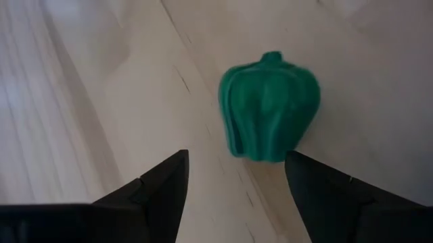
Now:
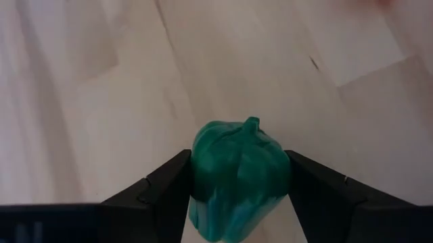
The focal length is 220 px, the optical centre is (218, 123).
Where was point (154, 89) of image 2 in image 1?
[165, 69]
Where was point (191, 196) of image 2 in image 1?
moved
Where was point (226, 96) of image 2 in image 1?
[230, 58]
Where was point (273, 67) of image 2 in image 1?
[272, 16]
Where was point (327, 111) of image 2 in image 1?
[337, 46]
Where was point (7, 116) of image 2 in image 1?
[55, 123]
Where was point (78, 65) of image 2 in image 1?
[99, 66]
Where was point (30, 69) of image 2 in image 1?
[65, 79]
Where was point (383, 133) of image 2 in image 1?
[407, 53]
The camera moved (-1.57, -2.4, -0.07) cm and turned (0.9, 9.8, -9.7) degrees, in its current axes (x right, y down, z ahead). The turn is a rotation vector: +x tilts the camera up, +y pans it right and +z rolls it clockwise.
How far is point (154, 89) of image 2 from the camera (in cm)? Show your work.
In image 1: (165, 69)
Lens distortion: small
Corrected for the turn = (165, 69) rotated by (-0.9, -9.8, 9.7) degrees = (134, 58)
Disparity in y = 58 - 89 = -31 px
Pixels from centre = 58 - 123 = -65 px
Depth = (focal length · move down - pixels from centre · move ahead) / disparity = (220 · (-2.4) - (-65) · (-0.07)) / (-31) = (-528 - 4.55) / (-31) = -532.55 / (-31) = 17.2 cm
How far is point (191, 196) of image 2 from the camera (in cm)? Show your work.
In image 1: it moved, so can't triangulate
Estimated depth ≈ 9.7 cm
